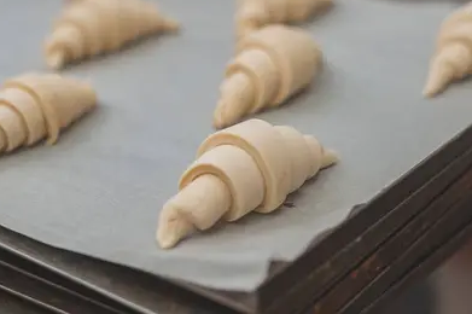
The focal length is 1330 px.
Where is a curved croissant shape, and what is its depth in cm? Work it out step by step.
Location: (239, 176)
Opposite edges: (157, 227), (314, 138)
Span in pixels = √((314 − 157)² + (227 − 138)²) = 180 px
Physical span ≈ 11.5 cm
Distance from the camera = focal length × physical span / span in pixels = 1330 × 11.5 / 180 = 85.0 cm
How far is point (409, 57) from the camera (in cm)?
109.4
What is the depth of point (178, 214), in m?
0.83
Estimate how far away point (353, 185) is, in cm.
88.3
